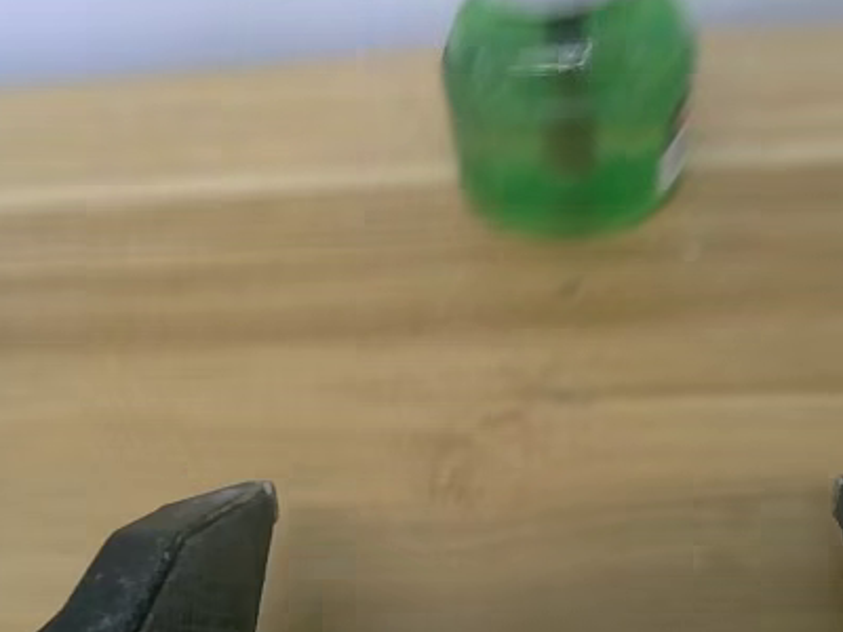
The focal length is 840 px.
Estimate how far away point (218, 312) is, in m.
0.15
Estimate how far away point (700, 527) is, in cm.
10.8
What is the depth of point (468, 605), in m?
0.10
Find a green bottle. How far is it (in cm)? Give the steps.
Location: (572, 49)
Edges: (445, 87), (690, 87)
Size in pixels = 690 - 445 = 245 px
Physical size: about 4.1 cm
Depth = focal length * physical size / size in pixels = 840 * 4.1 / 245 = 14.1 cm
